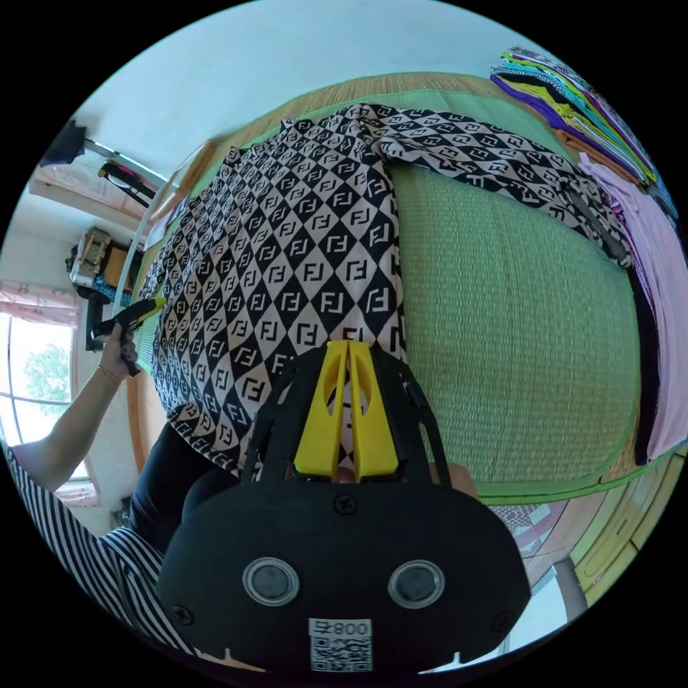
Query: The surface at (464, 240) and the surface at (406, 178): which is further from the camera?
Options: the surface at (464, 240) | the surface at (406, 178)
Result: the surface at (406, 178)
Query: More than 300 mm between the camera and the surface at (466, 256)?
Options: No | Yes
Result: No
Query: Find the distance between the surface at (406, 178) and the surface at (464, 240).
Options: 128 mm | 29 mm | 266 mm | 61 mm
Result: 128 mm
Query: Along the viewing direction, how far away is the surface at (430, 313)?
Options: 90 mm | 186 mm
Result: 186 mm
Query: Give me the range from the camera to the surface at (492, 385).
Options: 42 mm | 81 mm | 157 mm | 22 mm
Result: 157 mm
